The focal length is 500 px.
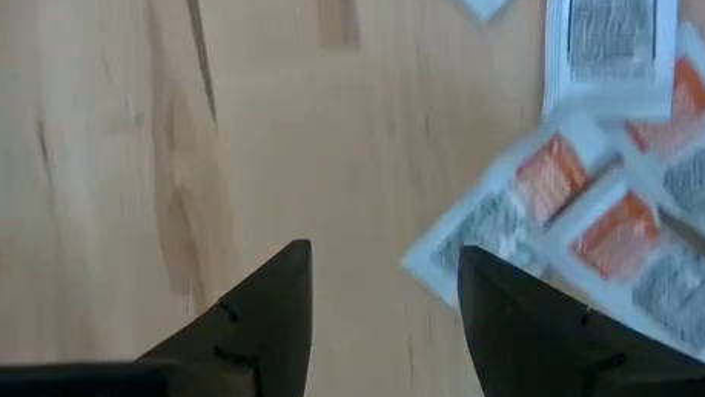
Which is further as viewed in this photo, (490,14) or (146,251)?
(146,251)

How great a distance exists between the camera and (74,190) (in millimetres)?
149

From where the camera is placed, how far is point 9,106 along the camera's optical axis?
147 mm

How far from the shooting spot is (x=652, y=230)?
0.130 meters

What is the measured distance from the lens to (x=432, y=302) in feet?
0.464

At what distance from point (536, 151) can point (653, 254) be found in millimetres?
40

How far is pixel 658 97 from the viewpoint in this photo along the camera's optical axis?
0.124 metres

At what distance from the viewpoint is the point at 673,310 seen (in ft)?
0.433

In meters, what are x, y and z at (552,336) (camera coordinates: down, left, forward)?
(0.019, -0.027, 0.069)

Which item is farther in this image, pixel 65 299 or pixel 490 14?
pixel 65 299

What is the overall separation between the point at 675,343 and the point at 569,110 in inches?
2.69

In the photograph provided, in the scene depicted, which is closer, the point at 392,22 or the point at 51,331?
the point at 392,22

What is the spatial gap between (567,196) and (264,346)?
0.098 meters

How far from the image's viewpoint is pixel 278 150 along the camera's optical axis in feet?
0.459

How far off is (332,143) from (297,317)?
2.56 inches

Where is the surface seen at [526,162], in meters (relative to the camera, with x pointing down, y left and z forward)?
(-0.010, -0.046, 0.132)

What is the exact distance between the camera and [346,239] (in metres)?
0.142

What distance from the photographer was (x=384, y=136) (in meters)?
0.136

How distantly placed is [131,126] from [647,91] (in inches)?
5.54

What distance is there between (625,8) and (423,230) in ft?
0.249

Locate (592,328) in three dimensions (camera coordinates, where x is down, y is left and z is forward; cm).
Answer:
(1.8, -3.3, 7.0)
